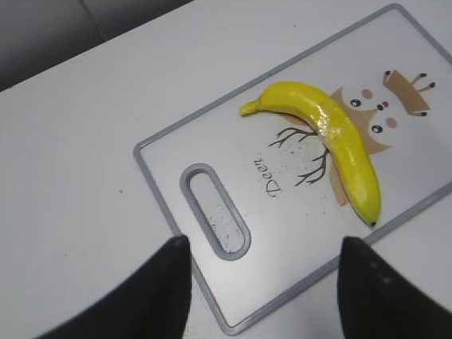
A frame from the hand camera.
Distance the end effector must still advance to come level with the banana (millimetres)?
277

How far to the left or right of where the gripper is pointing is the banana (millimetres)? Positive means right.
74

